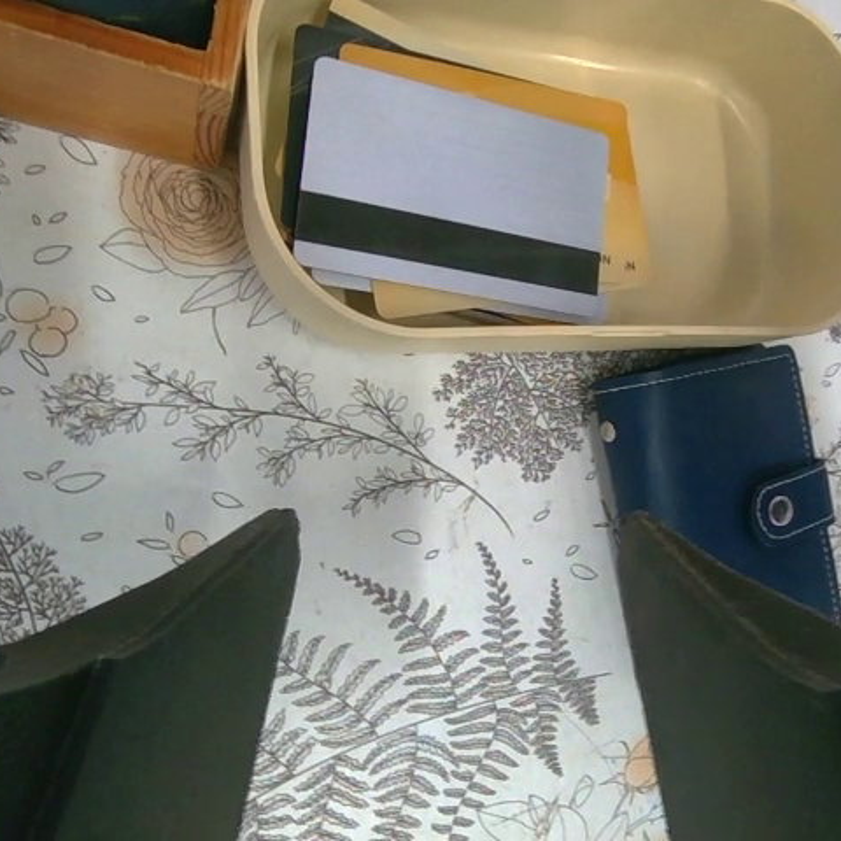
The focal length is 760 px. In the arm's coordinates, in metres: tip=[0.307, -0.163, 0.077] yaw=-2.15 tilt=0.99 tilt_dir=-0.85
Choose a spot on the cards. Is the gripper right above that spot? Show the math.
Cards: at (451, 184)
Spot straight below the gripper: (368, 509)
Offset right in the image ≈ 0.014 m
Offset up in the image ≈ 0.086 m
Image right, in the arm's axes = (cos(yaw), sin(yaw)) = (cos(-2.15), sin(-2.15)) = (-0.547, -0.837)
Image up, in the arm's axes = (-sin(yaw), cos(yaw)) = (0.837, -0.547)
Move = offset right * image right + offset up * image up = 0.014 * (-0.547, -0.837) + 0.086 * (0.837, -0.547) = (0.064, -0.059) m
Target = tip + move = (0.307, -0.163) + (0.064, -0.059) = (0.371, -0.222) m
Length of the move = sqrt(0.064^2 + (-0.059)^2) = 0.087 m
Lined up (within 0.02 m)? 0.087 >= 0.02, so no
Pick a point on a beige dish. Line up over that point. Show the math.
Beige dish: at (775, 176)
Spot straight below the gripper: (368, 509)
Offset right in the image ≈ 0.141 m
Offset up in the image ≈ 0.115 m
Image right, in the arm's axes = (cos(yaw), sin(yaw)) = (cos(-2.15), sin(-2.15)) = (-0.547, -0.837)
Image up, in the arm's axes = (-sin(yaw), cos(yaw)) = (0.837, -0.547)
Move = offset right * image right + offset up * image up = 0.141 * (-0.547, -0.837) + 0.115 * (0.837, -0.547) = (0.019, -0.181) m
Target = tip + move = (0.307, -0.163) + (0.019, -0.181) = (0.326, -0.344) m
Length of the move = sqrt(0.019^2 + (-0.181)^2) = 0.182 m
Lined up before the move (within 0.02 m)? 0.182 >= 0.02, so no
